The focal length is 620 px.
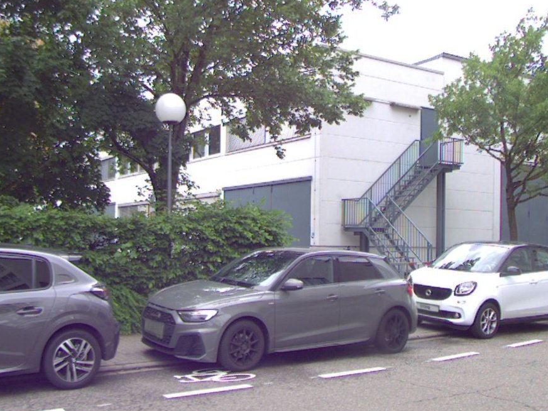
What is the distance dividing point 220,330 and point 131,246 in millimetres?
3157

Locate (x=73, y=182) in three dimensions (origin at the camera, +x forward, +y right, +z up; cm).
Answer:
(1433, -476, 53)

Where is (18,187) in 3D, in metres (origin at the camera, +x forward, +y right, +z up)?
(16.60, -7.06, 0.49)

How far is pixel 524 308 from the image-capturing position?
11094mm

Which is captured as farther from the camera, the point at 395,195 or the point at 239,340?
the point at 395,195

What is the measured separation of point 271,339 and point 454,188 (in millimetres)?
20172

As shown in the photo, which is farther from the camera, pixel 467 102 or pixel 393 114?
pixel 393 114

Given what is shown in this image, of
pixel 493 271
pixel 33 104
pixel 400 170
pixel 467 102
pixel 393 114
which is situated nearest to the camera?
pixel 493 271

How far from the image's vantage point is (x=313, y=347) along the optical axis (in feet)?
28.9

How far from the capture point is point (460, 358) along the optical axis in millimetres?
8067

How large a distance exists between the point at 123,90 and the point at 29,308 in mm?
7800

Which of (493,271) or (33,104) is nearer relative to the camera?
(493,271)

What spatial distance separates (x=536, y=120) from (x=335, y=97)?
25.8 feet

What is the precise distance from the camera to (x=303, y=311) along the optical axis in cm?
794

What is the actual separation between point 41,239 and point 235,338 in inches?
147

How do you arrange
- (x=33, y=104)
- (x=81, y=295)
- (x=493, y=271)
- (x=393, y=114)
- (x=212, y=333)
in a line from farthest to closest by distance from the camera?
(x=393, y=114) → (x=33, y=104) → (x=493, y=271) → (x=212, y=333) → (x=81, y=295)

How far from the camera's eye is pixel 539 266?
11460mm

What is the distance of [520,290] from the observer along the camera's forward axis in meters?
11.0

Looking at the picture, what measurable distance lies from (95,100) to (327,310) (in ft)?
22.4

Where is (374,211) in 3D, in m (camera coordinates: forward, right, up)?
(23.10, 3.62, -0.22)

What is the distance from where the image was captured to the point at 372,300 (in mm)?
8696

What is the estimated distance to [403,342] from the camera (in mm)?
9240

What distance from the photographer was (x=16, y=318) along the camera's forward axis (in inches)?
230
